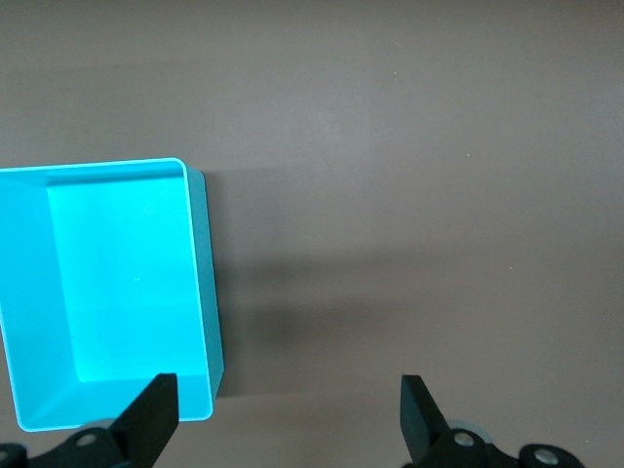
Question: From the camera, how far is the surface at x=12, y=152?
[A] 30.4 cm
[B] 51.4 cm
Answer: B

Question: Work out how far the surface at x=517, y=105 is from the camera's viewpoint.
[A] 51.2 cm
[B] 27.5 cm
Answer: A

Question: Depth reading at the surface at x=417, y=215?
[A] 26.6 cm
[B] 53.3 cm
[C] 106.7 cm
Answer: B

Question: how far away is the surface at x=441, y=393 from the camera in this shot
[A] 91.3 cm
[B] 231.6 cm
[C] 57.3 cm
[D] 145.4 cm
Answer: C

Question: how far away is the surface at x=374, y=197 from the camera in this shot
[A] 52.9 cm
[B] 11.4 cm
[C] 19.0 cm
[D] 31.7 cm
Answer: A

